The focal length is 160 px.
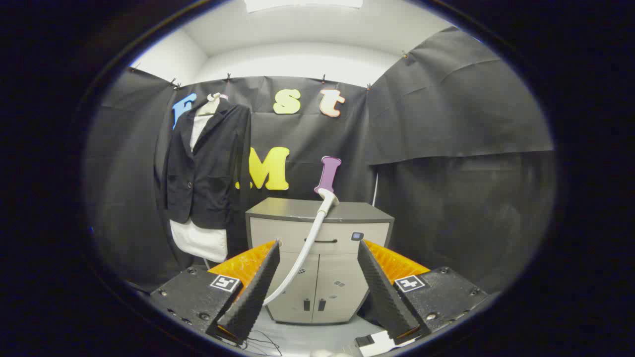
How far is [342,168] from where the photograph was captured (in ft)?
3.636

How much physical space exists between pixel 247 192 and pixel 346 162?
27.94 inches

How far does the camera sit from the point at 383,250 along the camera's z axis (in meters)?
0.120

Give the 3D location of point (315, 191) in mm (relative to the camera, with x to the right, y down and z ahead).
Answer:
(-46, 85, 1082)

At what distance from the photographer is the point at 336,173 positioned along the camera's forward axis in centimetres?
111.8

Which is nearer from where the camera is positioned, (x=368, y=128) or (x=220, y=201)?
(x=220, y=201)

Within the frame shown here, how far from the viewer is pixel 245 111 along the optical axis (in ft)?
1.959

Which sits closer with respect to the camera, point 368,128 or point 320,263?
point 320,263

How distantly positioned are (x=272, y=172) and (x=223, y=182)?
482mm

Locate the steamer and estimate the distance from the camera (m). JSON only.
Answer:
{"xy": [327, 195], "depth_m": 0.658}

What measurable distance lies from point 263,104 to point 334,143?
0.631m

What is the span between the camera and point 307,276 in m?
0.516

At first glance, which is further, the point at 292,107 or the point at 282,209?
the point at 292,107

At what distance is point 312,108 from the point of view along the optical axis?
41.16 inches

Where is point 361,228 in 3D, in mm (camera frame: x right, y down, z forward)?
(136, 189, 519)

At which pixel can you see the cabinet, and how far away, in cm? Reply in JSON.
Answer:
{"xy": [317, 257], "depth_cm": 51.5}

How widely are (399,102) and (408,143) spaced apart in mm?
278

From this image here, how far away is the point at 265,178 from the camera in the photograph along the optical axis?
0.997m

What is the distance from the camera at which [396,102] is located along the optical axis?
682mm

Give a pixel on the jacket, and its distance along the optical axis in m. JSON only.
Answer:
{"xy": [208, 168], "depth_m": 0.513}
